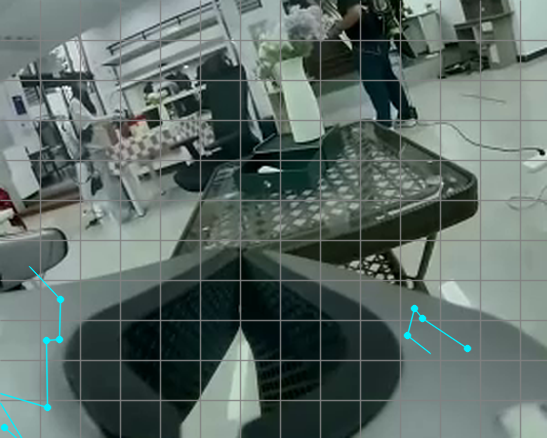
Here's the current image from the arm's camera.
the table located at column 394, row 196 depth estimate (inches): 20.9
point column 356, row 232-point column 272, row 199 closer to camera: point column 356, row 232
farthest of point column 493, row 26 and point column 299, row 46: point column 493, row 26
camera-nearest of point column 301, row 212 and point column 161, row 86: point column 301, row 212
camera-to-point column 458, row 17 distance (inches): 123.9
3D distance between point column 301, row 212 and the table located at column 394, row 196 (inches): 7.5
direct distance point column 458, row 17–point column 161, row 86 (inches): 185.6
